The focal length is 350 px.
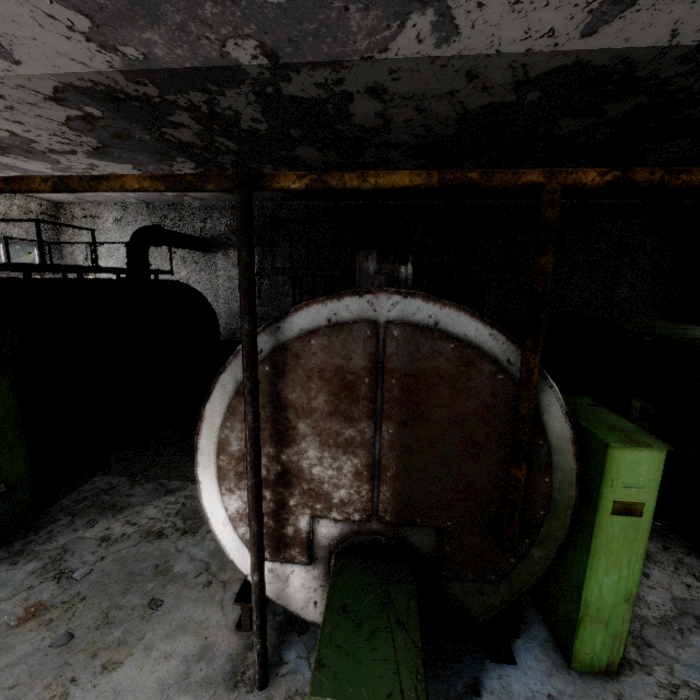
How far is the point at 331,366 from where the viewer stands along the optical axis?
3123 millimetres

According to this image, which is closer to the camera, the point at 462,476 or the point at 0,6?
the point at 462,476

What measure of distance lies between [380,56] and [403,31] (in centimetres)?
57

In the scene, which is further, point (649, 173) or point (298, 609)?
point (298, 609)

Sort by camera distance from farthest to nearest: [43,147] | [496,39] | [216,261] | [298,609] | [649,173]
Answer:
[216,261] > [43,147] > [496,39] > [298,609] > [649,173]

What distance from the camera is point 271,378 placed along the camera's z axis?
126 inches

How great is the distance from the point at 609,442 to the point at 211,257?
15.2 m

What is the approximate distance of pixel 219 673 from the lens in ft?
11.3

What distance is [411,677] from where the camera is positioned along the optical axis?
2246 millimetres

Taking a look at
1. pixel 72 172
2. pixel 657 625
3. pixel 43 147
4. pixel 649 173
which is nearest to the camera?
pixel 649 173

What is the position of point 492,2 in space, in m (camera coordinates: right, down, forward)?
(1.61, -3.91, 3.94)

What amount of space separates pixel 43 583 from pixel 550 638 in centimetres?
609

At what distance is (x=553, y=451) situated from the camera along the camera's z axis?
3.10m

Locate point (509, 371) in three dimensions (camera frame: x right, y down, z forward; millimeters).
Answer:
(1367, 183, 3006)

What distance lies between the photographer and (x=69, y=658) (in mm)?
3543

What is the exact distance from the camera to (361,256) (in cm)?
411

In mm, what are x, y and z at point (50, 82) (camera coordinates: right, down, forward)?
(-4914, -4393, 5750)

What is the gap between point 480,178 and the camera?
236 centimetres

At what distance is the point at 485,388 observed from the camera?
302 centimetres

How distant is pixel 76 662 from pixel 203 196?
13.8 meters

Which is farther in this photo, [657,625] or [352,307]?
[657,625]

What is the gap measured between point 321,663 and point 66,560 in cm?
448

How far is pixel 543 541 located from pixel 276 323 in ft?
10.5
